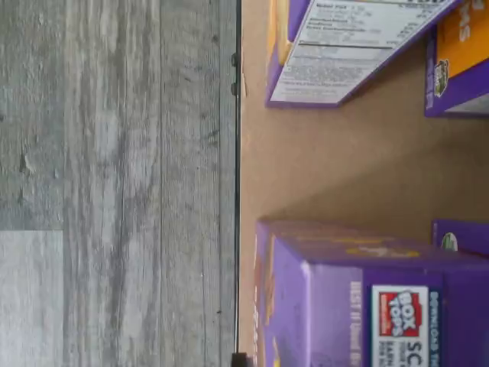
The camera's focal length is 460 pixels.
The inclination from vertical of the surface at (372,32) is 0°.
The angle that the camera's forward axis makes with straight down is 1°.
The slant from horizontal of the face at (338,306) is 6°.
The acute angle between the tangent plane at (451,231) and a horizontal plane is 88°.
